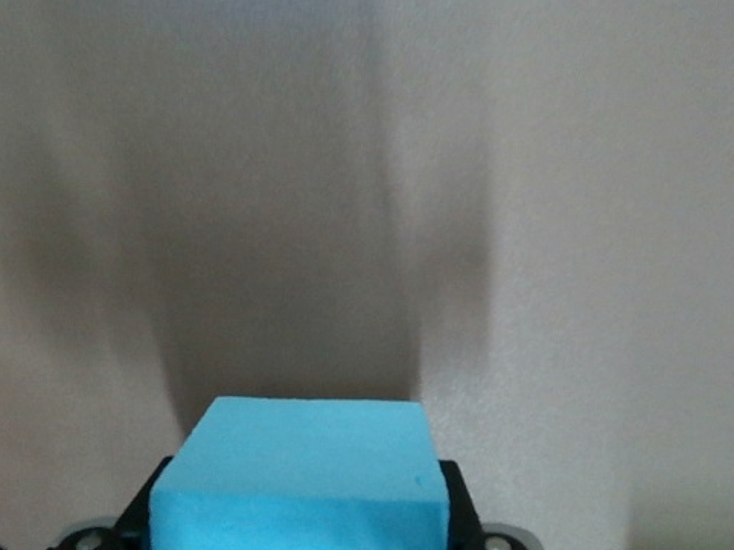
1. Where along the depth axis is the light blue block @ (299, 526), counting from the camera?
0.117 m
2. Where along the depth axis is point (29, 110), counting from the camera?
0.164 m
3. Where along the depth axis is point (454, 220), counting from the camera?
0.173 m
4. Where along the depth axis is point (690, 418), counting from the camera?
0.189 m
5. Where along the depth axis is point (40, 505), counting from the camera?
0.190 m
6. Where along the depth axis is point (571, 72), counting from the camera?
0.166 m
